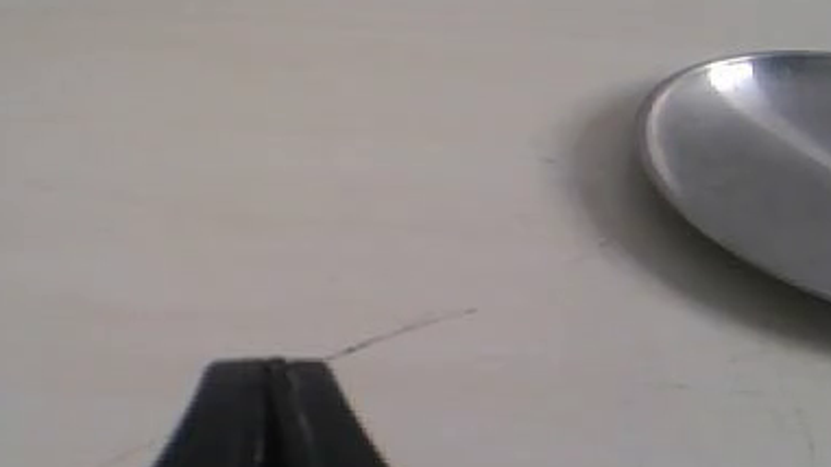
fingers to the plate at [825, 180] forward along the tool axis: 33.1 centimeters
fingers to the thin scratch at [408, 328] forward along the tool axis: 24.4 centimeters
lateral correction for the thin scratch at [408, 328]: Right
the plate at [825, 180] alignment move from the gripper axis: Right by 23.9 centimeters; down by 10.3 centimeters
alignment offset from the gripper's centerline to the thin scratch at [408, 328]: Right by 5.1 centimeters; down by 12.6 centimeters
